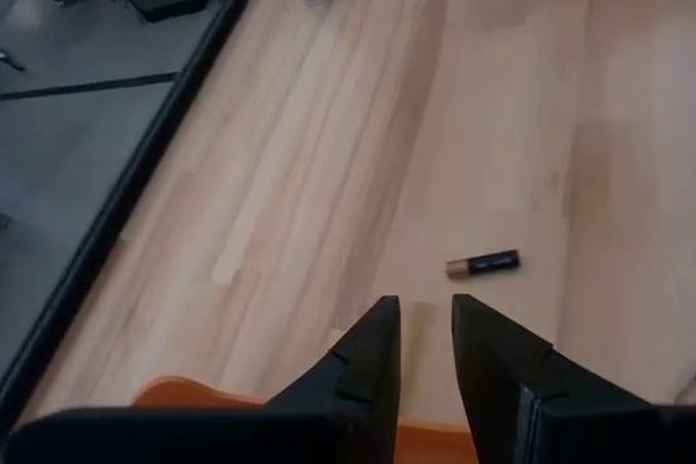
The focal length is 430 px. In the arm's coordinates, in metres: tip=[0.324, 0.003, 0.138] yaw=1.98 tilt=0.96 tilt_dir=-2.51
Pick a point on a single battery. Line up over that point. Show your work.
Single battery: at (484, 265)
Spot straight below the gripper: (484, 416)
Offset right in the image: about 0.012 m
Offset up in the image: about 0.081 m
Image right, in the arm's axes = (cos(yaw), sin(yaw)) = (cos(1.98), sin(1.98)) = (-0.398, 0.917)
Image up, in the arm's axes = (-sin(yaw), cos(yaw)) = (-0.917, -0.398)
Move = offset right * image right + offset up * image up = 0.012 * (-0.398, 0.917) + 0.081 * (-0.917, -0.398) = (-0.079, -0.021) m
Target = tip + move = (0.324, 0.003) + (-0.079, -0.021) = (0.245, -0.018) m
Length of the move = sqrt((-0.079)^2 + (-0.021)^2) = 0.082 m
Lined up before moving (within 0.02 m)? 0.082 >= 0.02, so no
